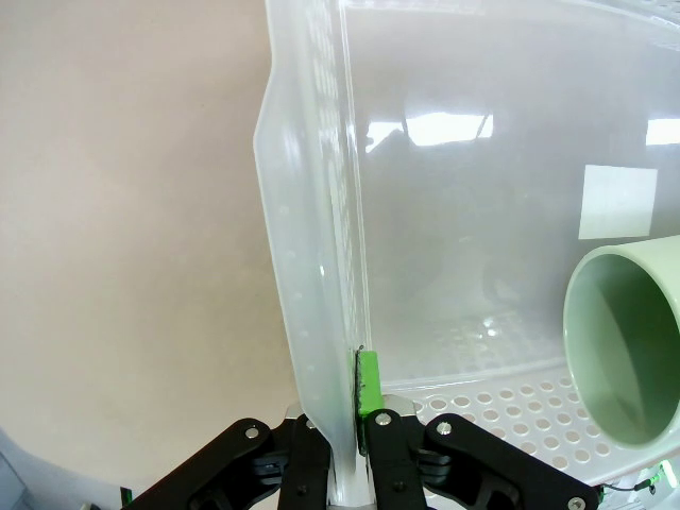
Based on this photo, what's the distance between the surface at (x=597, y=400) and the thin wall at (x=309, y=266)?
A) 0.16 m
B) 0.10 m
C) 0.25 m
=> A
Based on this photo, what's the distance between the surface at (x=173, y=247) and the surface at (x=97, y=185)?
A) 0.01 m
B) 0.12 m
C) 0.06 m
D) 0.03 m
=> C
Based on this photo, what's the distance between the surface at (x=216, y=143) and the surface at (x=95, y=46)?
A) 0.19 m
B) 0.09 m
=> B
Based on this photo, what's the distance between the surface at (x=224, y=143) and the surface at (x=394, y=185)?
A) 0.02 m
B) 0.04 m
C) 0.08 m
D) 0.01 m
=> C
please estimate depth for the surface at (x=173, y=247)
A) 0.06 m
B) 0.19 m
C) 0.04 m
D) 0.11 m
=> B
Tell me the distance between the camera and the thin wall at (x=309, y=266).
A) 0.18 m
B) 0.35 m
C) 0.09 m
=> C
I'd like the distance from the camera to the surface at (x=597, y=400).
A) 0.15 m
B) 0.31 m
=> A
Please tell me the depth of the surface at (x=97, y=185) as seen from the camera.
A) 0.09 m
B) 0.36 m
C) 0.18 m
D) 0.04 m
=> C
